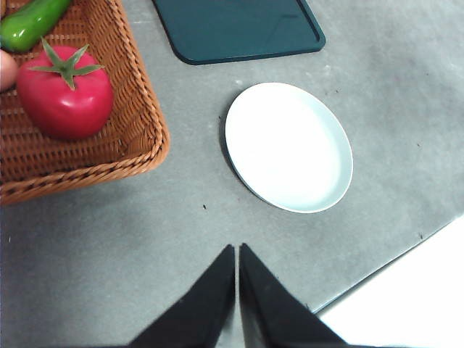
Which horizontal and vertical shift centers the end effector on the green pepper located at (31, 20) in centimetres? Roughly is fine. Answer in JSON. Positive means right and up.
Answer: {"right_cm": -21, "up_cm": 10}
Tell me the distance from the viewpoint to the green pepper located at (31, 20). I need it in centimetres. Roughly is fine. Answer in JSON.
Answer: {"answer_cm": 33}
